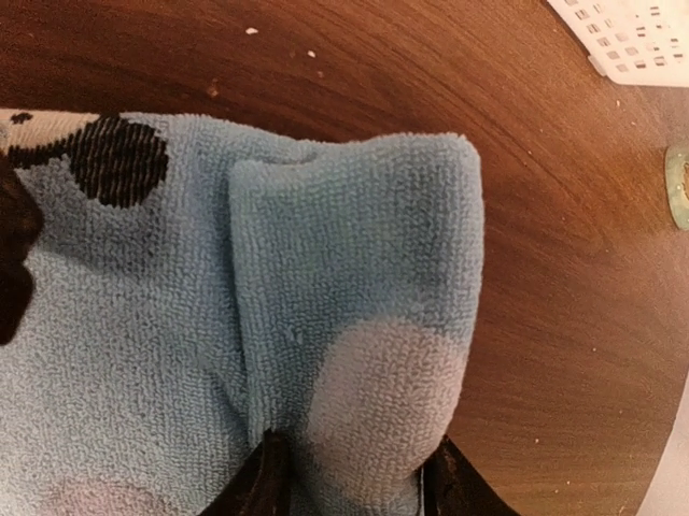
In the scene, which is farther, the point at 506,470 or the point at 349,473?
the point at 506,470

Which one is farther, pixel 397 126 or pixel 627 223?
pixel 627 223

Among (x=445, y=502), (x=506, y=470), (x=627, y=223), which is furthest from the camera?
(x=627, y=223)

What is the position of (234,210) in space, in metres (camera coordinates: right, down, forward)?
(-0.027, -0.011, 0.083)

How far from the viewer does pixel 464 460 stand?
0.07m

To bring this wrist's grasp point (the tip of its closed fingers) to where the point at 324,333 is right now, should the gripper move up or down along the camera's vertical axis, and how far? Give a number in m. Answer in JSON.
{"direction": "up", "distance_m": 0.037}

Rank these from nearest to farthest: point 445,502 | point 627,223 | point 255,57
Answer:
point 445,502 < point 255,57 < point 627,223

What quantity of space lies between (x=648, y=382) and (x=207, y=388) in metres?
0.29

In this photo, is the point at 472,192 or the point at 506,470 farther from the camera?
the point at 506,470

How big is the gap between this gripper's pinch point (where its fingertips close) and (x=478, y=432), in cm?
6.9

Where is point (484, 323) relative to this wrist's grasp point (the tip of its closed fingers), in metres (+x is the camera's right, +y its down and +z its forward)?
(0.051, -0.029, 0.041)

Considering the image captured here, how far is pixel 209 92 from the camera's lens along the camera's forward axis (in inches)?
3.81

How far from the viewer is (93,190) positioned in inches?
2.64

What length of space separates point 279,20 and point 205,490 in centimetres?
14.7

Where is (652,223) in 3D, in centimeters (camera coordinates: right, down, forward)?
(21.7, -2.4, 19.8)

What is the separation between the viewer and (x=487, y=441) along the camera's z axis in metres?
0.14

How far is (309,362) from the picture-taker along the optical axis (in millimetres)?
84

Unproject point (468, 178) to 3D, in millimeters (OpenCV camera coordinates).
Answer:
(24, -15, 69)

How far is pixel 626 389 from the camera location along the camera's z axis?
7.26 inches

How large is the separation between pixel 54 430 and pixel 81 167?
68 millimetres

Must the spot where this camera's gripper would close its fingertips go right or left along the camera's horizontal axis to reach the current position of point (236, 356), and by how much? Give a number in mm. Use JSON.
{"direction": "left", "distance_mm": 30}

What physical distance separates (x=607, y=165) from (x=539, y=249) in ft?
0.29

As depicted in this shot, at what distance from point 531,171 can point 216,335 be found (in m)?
0.14

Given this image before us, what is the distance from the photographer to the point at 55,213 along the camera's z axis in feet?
0.21

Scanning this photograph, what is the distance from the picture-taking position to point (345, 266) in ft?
0.26

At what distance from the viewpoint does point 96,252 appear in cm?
7.1

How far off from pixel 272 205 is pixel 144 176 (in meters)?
0.03
